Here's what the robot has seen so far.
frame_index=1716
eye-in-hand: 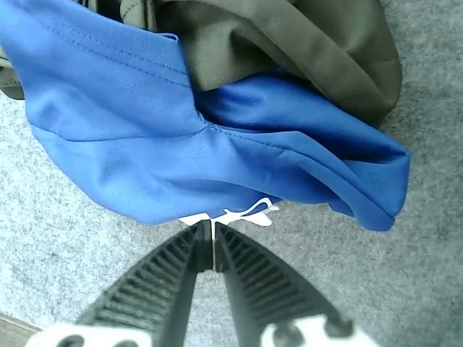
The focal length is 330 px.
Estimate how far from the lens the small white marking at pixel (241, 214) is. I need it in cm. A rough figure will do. The camera is 19 centimeters from the small white marking at pixel (241, 214).
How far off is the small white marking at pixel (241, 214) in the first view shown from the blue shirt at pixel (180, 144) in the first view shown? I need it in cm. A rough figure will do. I'd say 6 centimeters.
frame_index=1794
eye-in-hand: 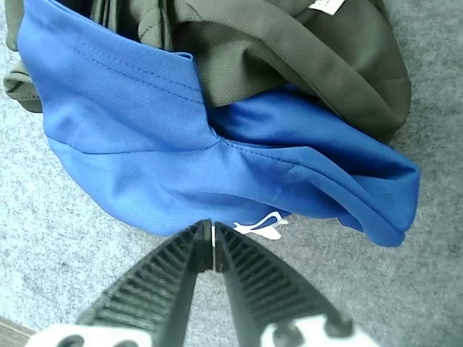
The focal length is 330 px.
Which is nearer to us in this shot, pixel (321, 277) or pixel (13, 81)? Closer: pixel (13, 81)
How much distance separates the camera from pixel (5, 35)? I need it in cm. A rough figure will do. Close to 30 centimeters.
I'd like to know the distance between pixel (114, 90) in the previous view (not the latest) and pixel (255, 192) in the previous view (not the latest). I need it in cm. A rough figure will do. About 9 centimeters.
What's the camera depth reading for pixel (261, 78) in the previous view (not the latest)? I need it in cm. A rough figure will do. Around 17 centimeters.
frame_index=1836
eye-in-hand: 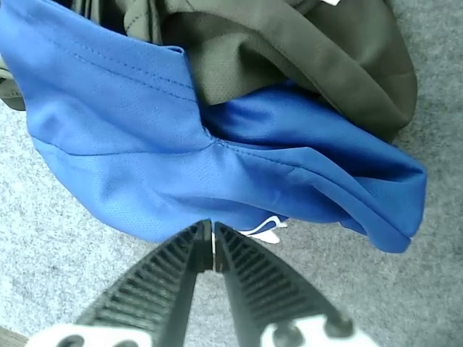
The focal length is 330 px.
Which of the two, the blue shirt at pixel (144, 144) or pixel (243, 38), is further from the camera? The blue shirt at pixel (144, 144), it's more distant.
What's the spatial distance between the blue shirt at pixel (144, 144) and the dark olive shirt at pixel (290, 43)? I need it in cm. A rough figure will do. ~8 centimeters
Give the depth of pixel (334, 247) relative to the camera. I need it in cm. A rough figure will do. It's about 24 centimeters away.
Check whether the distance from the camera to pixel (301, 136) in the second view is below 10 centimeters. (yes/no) No.
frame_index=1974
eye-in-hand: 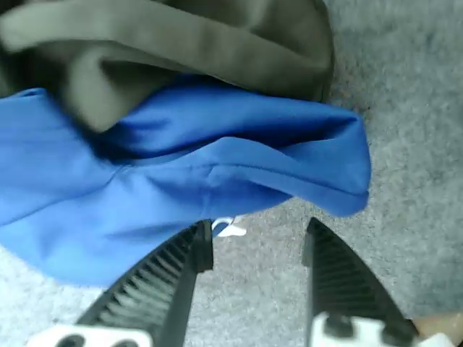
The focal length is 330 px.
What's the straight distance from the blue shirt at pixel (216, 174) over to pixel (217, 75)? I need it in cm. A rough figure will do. The distance is about 4 centimeters.
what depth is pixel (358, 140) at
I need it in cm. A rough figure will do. It's roughly 15 centimeters from the lens.
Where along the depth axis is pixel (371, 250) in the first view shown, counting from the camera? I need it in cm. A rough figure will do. That's 25 centimeters.
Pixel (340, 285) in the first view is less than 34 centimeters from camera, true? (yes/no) Yes.
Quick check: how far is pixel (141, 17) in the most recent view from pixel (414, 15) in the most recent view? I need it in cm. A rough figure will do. I get 16 centimeters.
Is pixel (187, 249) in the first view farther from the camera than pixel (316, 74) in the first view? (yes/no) No.
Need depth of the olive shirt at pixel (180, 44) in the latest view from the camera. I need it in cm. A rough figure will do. Looks like 13 centimeters.
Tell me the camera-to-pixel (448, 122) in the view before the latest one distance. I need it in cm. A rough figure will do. 22 centimeters from the camera.
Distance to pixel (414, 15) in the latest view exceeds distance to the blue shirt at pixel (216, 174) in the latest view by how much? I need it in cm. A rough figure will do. Around 5 centimeters deeper.
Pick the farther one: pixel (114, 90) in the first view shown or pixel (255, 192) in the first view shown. It's pixel (255, 192) in the first view shown.
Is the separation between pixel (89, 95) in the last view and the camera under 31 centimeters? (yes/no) Yes.
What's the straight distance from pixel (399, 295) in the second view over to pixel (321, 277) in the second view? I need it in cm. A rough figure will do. Around 6 centimeters.
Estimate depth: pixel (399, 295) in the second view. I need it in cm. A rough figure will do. Looks like 25 centimeters.
